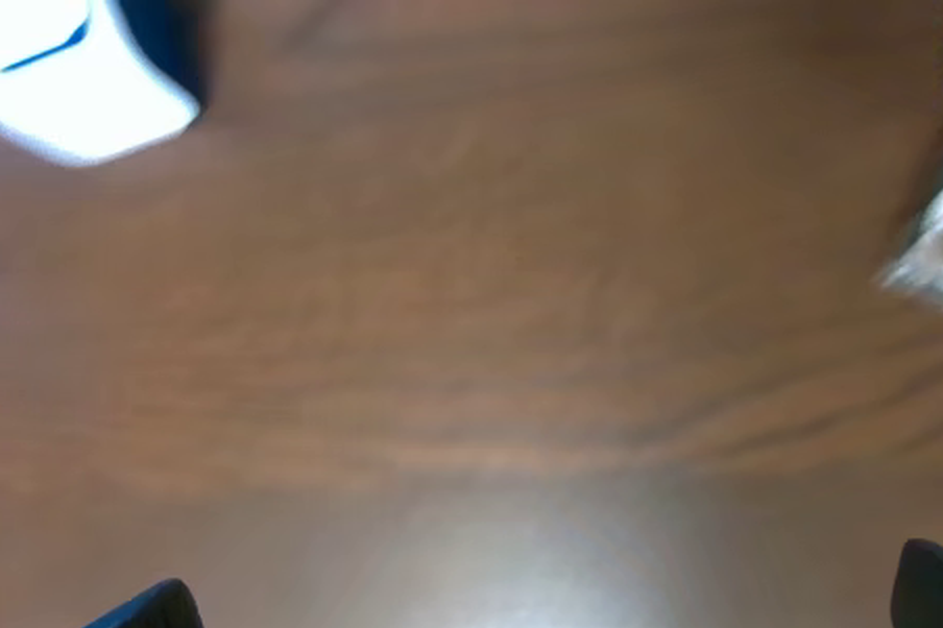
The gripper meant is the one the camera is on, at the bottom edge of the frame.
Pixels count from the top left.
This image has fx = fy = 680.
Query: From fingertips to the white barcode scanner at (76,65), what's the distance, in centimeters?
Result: 36.2 cm
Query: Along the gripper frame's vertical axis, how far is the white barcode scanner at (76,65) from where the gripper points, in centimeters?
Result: 7.2 cm up
